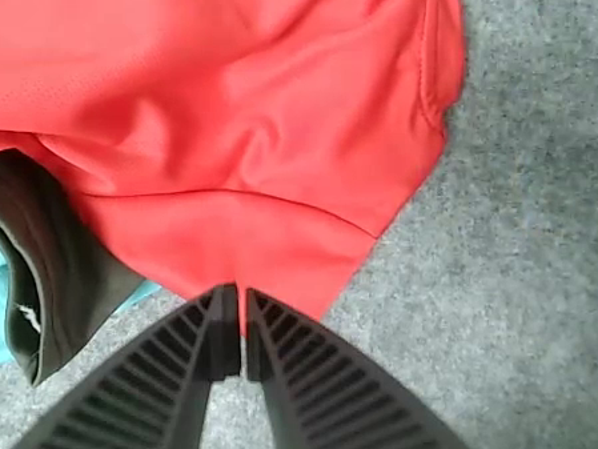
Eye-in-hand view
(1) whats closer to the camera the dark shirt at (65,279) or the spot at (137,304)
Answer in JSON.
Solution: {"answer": "dark shirt at (65,279)"}
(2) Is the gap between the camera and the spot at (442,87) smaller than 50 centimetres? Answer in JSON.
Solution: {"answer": true}
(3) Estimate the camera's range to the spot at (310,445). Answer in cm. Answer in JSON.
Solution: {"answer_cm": 9.0}
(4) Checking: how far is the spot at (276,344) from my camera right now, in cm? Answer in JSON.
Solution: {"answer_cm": 11.4}
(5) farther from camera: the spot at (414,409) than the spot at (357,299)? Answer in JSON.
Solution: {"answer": false}
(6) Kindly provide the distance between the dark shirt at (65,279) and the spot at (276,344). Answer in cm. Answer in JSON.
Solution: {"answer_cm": 10.7}
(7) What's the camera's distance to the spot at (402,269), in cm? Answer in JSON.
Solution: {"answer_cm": 24.2}
